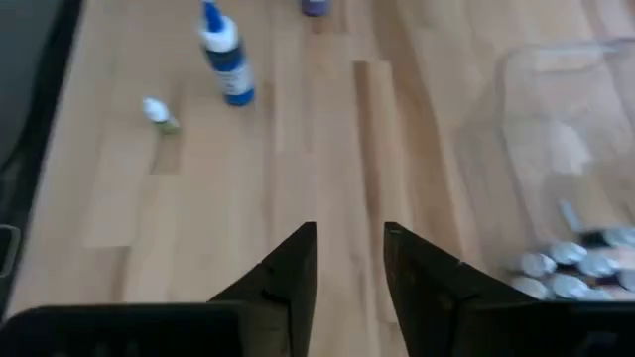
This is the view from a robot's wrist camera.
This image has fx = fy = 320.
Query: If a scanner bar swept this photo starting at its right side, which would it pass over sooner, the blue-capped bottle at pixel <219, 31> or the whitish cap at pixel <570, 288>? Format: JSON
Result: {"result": "the whitish cap"}
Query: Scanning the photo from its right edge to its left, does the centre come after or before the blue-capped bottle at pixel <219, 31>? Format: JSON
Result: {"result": "before"}
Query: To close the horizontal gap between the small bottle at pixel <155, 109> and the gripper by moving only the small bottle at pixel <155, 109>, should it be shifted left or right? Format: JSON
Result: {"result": "right"}
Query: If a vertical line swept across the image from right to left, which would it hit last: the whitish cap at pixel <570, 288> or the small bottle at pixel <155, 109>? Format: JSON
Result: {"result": "the small bottle"}
